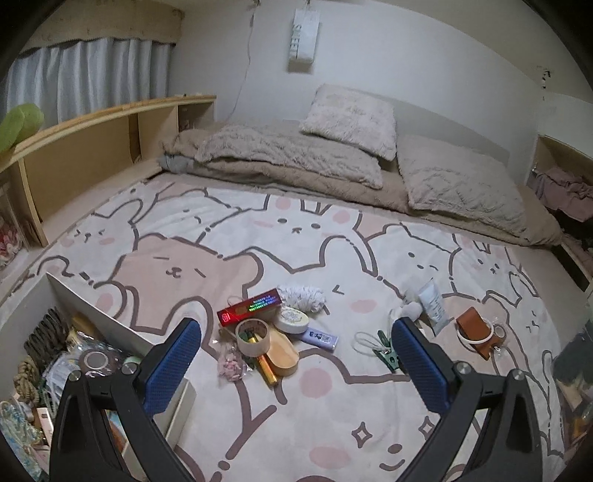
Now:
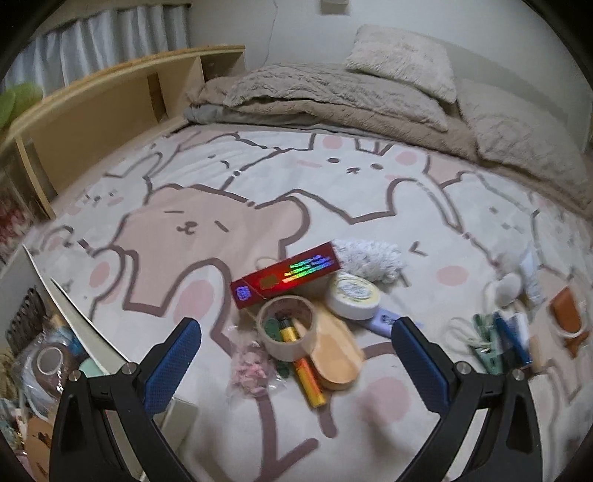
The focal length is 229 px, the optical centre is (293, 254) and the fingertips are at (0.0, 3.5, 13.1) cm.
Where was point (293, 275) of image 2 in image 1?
[255, 307]
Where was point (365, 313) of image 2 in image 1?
[299, 329]
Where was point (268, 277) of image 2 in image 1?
[240, 307]
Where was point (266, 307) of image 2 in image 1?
[240, 325]
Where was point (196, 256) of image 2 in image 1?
[184, 294]
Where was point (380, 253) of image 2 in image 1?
[308, 293]
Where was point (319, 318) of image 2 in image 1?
[271, 332]
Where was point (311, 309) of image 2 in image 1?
[266, 326]
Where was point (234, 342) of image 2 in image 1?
[217, 350]
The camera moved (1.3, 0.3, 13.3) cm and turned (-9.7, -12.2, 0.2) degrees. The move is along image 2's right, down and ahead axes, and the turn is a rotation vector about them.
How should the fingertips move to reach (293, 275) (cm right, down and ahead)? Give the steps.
Same point in image 1: (255, 307)
Lens distortion: too large to triangulate
Estimated depth ≈ 17.1 cm
Right of the camera = (x − centre x) × depth ÷ focal length = (293 − 293) × 17.1 ÷ 229 = 0.0 cm
Down from the camera = (y − centre y) × depth ÷ focal length = (275 − 254) × 17.1 ÷ 229 = 1.6 cm
From the fingertips = (right, down, depth) − fingertips = (0.0, 1.6, 17.1) − (0.0, 3.5, 13.1) = (0.0, -1.9, 4.0) cm
Is that point where the fingertips would close? no
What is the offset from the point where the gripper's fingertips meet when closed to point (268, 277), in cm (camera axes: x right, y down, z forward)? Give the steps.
Same point in image 1: (240, 307)
Lens distortion: too large to triangulate
Estimated depth ≈ 17.3 cm
Right of the camera = (x − centre x) × depth ÷ focal length = (268 − 293) × 17.3 ÷ 229 = -1.9 cm
Down from the camera = (y − centre y) × depth ÷ focal length = (277 − 254) × 17.3 ÷ 229 = 1.7 cm
From the fingertips = (right, down, depth) − fingertips = (-1.9, 1.7, 17.3) − (0.0, 3.5, 13.1) = (-1.9, -1.8, 4.2) cm
Is that point where the fingertips would close? no
